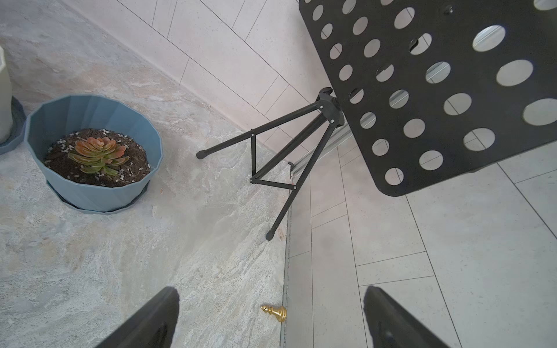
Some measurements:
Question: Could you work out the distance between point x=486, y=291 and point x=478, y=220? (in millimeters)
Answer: 93

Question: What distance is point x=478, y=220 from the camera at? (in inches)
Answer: 11.5

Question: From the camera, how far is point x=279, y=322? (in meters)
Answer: 0.438

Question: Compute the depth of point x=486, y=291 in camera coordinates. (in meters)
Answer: 0.257

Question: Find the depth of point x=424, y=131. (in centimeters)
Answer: 24.1

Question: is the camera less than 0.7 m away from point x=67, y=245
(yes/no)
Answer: Yes.

